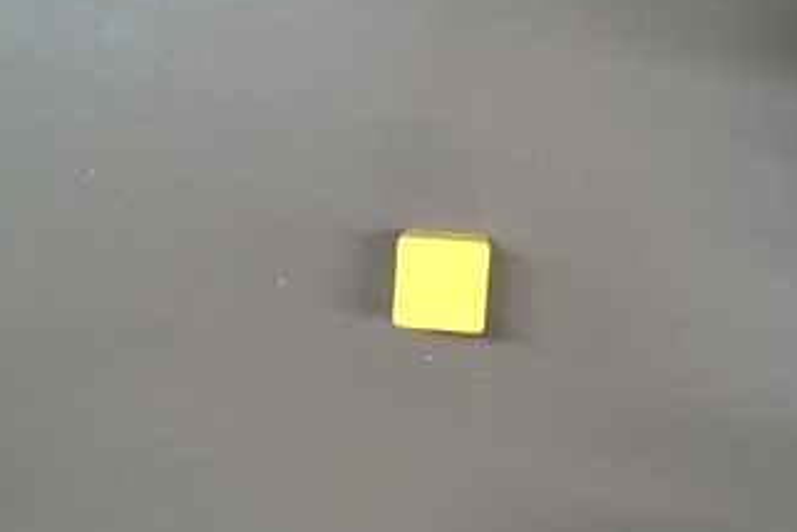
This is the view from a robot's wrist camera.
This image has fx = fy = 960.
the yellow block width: 5.0 cm.
